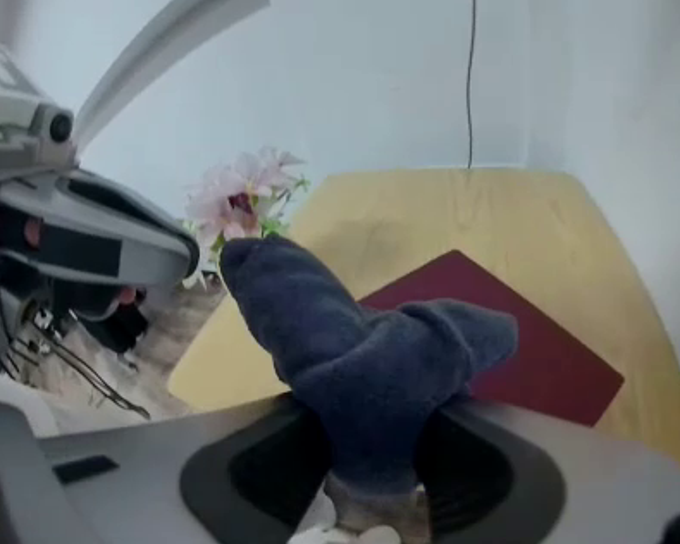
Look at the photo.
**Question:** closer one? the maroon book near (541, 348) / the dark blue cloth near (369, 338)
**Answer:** The dark blue cloth.

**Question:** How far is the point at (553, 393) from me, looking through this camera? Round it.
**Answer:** 6 inches.

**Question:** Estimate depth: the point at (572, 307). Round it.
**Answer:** 9 inches.

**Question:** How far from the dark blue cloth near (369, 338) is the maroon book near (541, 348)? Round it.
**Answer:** 7 inches.

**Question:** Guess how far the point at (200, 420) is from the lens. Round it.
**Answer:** 3 inches.

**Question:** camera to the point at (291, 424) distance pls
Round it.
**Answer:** 3 inches.

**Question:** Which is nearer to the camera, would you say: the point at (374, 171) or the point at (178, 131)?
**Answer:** The point at (374, 171).

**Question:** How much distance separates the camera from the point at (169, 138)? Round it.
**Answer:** 45 inches.

